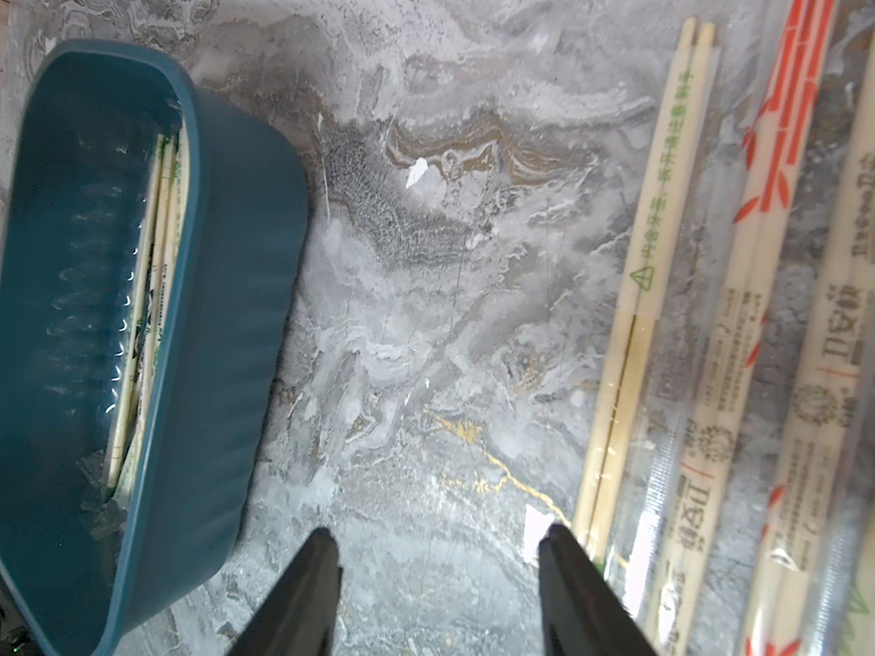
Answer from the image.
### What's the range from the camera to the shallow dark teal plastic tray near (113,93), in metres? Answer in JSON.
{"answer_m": 0.24}

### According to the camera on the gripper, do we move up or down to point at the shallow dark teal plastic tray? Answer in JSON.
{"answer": "up"}

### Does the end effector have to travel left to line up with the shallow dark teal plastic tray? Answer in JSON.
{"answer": true}

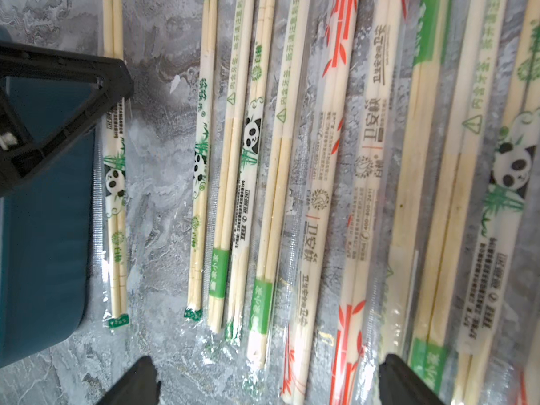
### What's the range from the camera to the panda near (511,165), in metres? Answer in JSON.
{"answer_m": 0.11}

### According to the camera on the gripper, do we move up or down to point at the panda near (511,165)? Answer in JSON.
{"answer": "up"}

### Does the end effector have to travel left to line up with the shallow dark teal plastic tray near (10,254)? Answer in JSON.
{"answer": true}

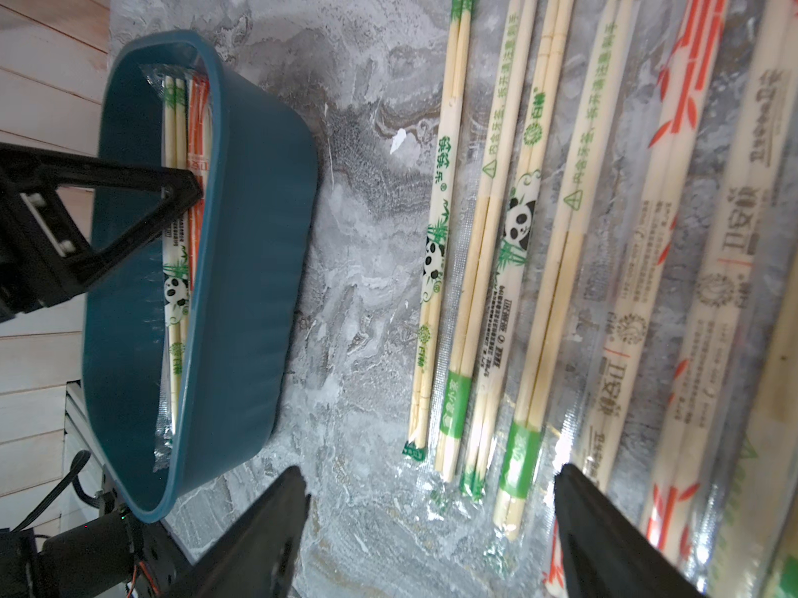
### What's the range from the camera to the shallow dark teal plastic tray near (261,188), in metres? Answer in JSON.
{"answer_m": 0.17}

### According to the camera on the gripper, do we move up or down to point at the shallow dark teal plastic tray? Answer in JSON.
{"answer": "up"}

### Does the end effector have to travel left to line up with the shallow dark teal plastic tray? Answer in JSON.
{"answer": true}

